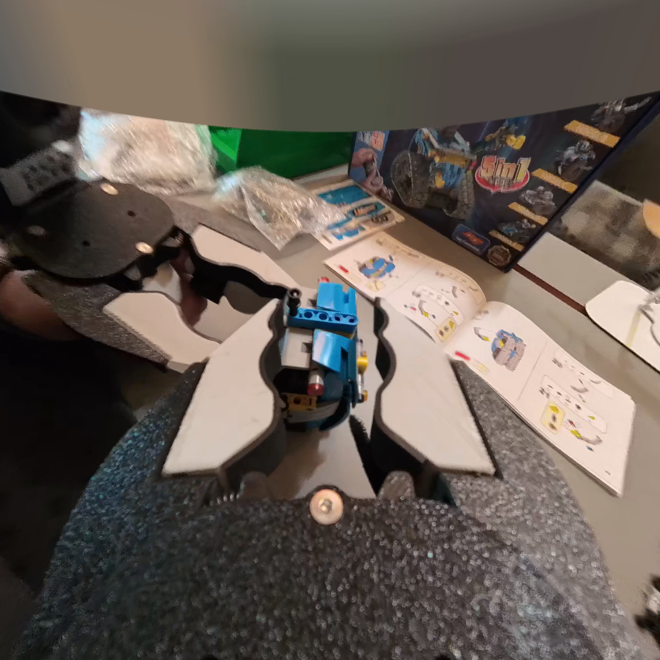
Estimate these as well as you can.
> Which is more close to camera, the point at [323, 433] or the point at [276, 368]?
point at [276, 368]
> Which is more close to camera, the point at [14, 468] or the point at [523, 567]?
point at [523, 567]
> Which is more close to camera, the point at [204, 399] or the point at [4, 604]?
point at [204, 399]
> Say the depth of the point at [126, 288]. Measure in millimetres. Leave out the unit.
154
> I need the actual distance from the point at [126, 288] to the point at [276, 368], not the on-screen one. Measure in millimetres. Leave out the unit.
109
